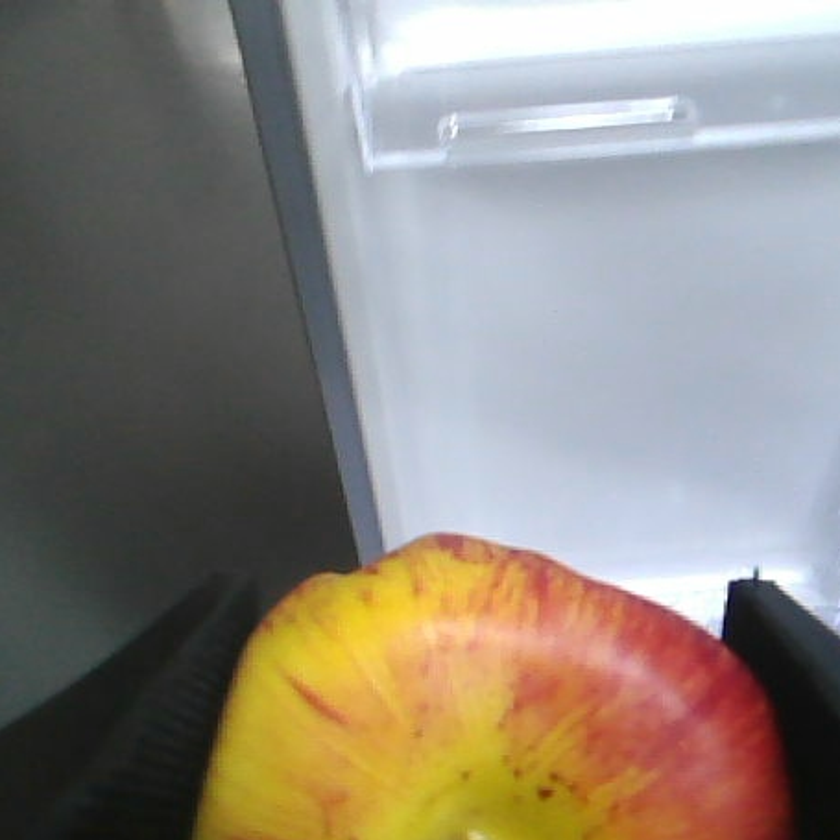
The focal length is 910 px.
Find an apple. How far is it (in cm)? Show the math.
Pixel: (458, 711)
Edge pixels: (226, 710), (770, 710)
Span in pixels = 770 - 226 = 544 px
True span: about 5.0 cm
Distance from the camera = focal length * true span / span in pixels = 910 * 5.0 / 544 = 8.4 cm
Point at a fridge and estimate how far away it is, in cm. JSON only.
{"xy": [693, 296], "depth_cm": 44.5}
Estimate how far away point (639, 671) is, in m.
0.091
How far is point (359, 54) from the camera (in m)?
0.315
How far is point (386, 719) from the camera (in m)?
0.086
